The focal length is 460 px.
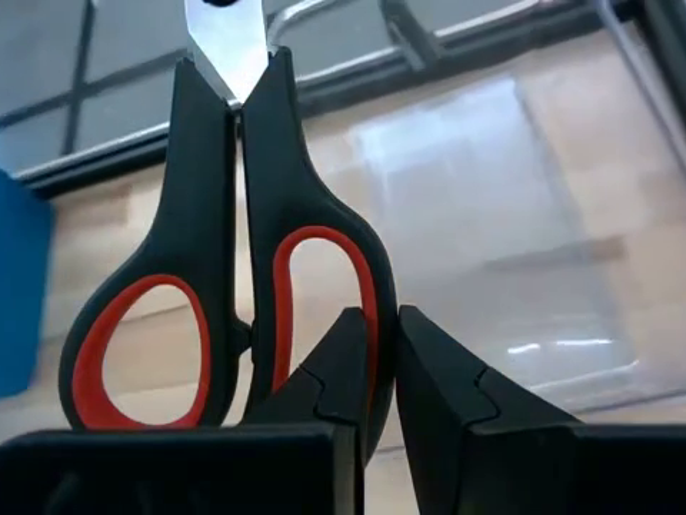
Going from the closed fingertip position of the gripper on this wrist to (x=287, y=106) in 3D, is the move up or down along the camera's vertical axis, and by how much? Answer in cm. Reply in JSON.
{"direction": "up", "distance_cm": 4.8}

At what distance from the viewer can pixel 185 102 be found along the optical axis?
0.09 meters

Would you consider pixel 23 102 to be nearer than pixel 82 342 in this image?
No

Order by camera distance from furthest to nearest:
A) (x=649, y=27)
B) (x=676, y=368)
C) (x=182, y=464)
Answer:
(x=649, y=27) > (x=676, y=368) > (x=182, y=464)

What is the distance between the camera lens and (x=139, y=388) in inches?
13.05

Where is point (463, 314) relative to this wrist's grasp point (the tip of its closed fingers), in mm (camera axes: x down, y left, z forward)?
(15, -59, 162)

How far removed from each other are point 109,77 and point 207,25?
2.05 m

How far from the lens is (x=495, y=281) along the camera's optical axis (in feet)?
0.89

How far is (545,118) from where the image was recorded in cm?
29.2

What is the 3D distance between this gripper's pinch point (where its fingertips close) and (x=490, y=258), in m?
0.18

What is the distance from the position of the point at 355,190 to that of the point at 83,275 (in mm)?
238

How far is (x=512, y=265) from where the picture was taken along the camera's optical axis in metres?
0.27

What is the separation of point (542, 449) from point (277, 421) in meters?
0.03

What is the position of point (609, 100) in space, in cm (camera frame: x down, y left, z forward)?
(-9.6, -16.4, 28.2)

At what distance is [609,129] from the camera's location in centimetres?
27.7

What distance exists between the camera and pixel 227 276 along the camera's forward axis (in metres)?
0.10

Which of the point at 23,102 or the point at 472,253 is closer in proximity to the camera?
the point at 472,253

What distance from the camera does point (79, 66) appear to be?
6.251 feet

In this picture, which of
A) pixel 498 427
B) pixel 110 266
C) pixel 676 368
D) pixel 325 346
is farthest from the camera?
pixel 110 266

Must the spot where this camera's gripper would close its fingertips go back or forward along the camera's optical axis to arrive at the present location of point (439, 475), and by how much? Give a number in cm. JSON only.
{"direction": "back", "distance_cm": 3.9}

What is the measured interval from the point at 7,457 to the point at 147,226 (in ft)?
1.21

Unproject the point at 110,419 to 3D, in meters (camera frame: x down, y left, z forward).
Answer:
(0.037, 0.052, 0.105)

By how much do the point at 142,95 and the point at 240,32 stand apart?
6.128 ft

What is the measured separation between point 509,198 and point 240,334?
0.740 ft

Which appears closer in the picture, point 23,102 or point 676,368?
point 676,368

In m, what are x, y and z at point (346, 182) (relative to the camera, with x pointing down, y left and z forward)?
(-0.053, -0.003, 0.327)

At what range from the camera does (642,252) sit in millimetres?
251
